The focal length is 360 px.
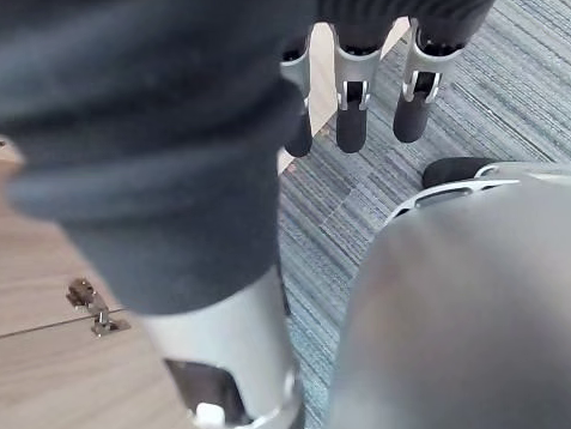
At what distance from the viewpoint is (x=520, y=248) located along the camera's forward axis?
0.142 meters

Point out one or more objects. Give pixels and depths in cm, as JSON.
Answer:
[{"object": "small metal hinge", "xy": [91, 300], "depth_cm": 56.6}]

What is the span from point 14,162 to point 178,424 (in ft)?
1.662

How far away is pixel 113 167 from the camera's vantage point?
1.84 inches

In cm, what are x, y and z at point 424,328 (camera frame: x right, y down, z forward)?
(4.9, 4.1, 12.4)

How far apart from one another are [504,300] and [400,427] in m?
0.060

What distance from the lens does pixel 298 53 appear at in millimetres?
121

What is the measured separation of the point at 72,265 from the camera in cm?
58.6

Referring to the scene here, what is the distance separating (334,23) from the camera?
0.083 m

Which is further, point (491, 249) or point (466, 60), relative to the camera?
point (466, 60)

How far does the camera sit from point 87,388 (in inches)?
18.52

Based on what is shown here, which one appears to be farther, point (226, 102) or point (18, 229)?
point (18, 229)

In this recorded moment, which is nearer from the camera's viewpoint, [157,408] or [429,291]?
[429,291]

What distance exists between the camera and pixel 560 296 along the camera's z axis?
118mm

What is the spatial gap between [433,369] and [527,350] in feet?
0.096

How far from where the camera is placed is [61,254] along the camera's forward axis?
23.06 inches

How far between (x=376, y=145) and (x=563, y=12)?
0.332 metres

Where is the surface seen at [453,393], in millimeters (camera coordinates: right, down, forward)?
(50, 53, 103)
